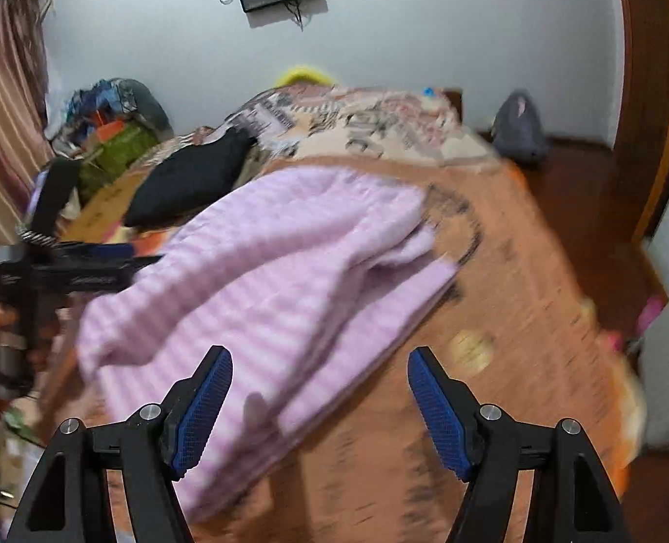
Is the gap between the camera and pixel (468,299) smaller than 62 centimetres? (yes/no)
yes

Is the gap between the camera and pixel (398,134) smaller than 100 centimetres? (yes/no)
yes

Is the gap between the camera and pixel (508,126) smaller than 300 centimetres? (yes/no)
yes

